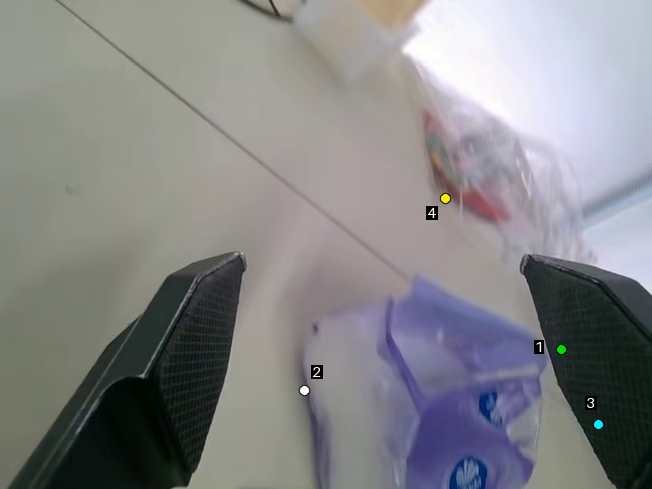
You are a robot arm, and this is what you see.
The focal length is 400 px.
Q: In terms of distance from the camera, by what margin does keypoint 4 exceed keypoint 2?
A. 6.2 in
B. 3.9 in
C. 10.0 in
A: C
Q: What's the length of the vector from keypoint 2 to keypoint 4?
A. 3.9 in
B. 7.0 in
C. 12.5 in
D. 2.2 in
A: C
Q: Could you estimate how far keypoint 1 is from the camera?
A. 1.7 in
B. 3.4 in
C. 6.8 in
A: B
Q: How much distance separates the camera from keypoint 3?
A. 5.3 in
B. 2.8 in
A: B
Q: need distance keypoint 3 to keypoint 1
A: 0.7 in
